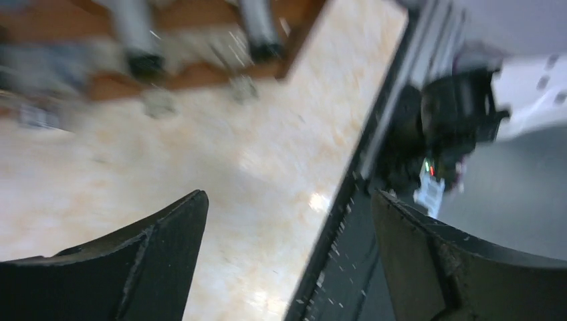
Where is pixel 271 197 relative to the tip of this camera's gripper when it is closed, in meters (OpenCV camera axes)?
(-0.021, 0.027, 0.209)

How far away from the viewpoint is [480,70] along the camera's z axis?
0.29m

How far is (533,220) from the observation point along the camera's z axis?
46.0cm

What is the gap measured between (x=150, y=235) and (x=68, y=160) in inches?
11.54

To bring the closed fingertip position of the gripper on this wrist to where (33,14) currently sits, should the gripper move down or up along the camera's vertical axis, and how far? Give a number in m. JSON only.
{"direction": "up", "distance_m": 0.120}

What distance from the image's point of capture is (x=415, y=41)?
491mm

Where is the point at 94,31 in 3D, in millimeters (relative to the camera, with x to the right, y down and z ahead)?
(-149, -100, 220)

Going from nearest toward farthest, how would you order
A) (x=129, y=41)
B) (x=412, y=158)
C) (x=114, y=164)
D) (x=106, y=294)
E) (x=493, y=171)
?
1. (x=106, y=294)
2. (x=129, y=41)
3. (x=114, y=164)
4. (x=412, y=158)
5. (x=493, y=171)

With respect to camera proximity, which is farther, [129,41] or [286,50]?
[286,50]

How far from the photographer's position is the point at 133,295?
0.264ft

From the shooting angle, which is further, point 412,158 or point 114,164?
point 412,158

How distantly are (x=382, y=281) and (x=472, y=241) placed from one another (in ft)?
1.03

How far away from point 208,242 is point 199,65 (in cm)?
20.0

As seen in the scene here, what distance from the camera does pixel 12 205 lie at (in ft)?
0.94

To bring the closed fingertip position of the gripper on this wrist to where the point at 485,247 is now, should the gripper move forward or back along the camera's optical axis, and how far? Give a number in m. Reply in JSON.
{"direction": "back", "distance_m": 0.071}

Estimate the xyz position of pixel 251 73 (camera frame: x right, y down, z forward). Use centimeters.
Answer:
(-4.7, -10.9, 36.0)

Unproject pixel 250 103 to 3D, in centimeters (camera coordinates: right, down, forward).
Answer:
(-5.0, -7.4, 38.1)

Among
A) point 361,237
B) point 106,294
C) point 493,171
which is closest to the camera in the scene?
point 106,294

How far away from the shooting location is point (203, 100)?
0.36 m

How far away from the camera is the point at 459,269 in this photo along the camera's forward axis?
7.2 cm

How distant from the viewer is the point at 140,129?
33.6 cm

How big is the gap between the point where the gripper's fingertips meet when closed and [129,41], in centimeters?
16.0

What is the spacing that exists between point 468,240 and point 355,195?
305 mm

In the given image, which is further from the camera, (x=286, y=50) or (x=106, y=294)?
(x=286, y=50)

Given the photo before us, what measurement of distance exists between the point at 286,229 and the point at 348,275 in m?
0.10

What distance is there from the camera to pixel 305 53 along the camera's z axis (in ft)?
1.39

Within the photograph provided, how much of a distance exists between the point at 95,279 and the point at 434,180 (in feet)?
1.46
